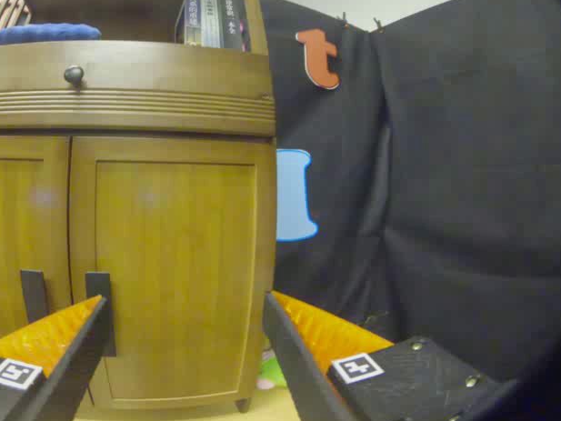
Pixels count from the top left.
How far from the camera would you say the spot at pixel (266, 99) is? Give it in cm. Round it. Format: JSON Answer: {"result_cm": 39}
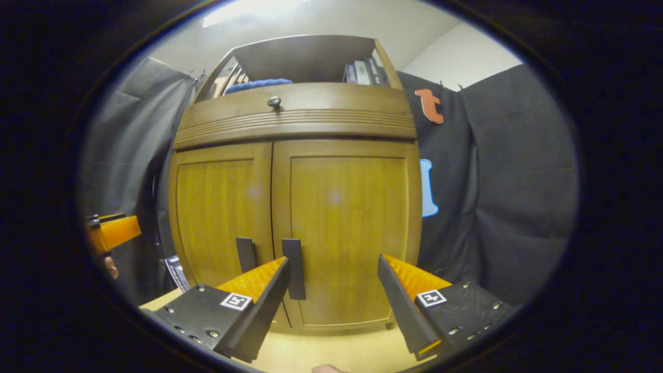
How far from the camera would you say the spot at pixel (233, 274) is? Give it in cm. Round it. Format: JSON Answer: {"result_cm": 25}
